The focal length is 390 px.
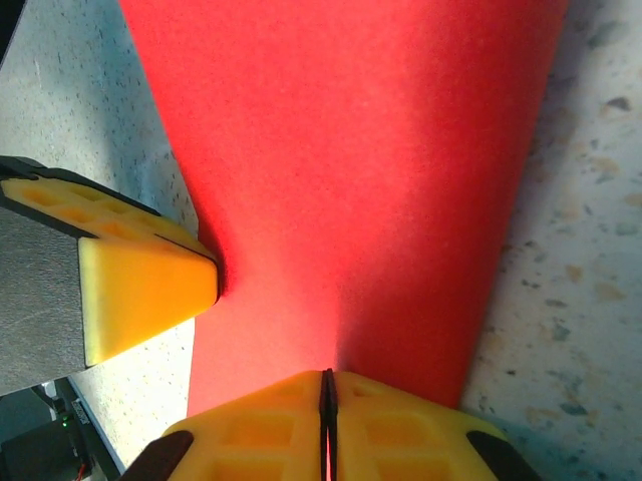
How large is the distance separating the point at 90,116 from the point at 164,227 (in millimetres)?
105

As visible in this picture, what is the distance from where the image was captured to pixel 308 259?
8.8 centimetres

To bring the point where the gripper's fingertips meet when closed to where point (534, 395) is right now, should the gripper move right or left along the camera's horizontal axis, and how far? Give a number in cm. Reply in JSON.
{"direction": "right", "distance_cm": 3.2}

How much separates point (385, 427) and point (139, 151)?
0.454 ft

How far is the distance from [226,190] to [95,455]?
37.6 centimetres

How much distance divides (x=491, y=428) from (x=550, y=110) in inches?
1.96

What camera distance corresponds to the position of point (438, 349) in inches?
2.72

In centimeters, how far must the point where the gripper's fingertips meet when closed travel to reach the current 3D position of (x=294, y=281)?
2.7

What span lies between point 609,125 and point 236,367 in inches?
4.69

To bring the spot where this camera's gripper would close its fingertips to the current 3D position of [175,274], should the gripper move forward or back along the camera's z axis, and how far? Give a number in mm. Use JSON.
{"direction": "forward", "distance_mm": 18}

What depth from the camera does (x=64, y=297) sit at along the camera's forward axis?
0.316ft

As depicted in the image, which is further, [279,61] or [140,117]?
[140,117]

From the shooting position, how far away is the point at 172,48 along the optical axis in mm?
103

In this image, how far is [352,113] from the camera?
2.67 inches

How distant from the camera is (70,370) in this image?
0.101 m

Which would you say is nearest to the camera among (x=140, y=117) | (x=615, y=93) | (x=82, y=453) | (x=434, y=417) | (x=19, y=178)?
(x=615, y=93)

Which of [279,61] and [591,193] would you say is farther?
[279,61]

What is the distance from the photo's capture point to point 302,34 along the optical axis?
0.070 meters

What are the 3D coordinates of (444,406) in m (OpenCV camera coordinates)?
(0.022, 0.030, 0.072)

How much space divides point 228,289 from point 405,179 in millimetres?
77

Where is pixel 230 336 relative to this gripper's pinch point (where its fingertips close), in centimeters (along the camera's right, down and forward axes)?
(-3.2, -0.4, 3.6)

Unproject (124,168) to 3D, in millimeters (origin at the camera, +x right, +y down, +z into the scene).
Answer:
(-87, -33, 171)

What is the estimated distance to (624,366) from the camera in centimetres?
5.2

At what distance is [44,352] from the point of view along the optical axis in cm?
9.9

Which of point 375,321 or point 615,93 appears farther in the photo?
point 375,321

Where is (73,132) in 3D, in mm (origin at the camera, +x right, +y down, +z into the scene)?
(-141, -63, 220)

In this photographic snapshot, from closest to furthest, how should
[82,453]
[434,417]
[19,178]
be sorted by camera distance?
[434,417]
[19,178]
[82,453]
